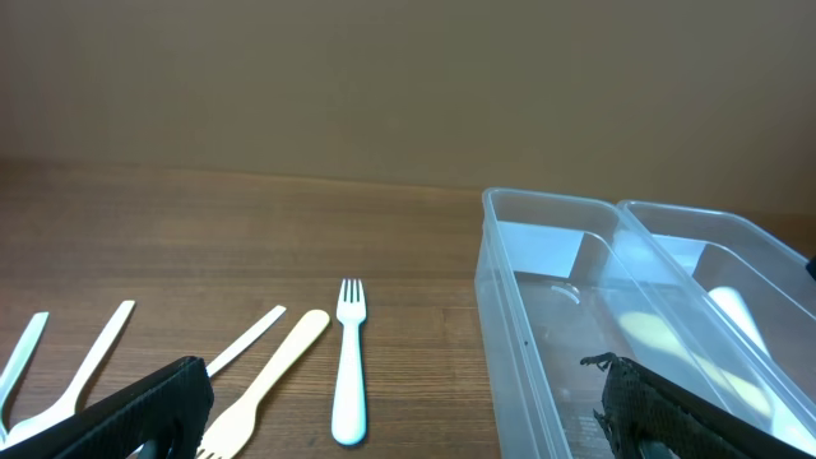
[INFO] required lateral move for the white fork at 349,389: Left
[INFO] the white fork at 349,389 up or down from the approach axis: Down
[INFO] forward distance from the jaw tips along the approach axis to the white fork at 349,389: 14 centimetres
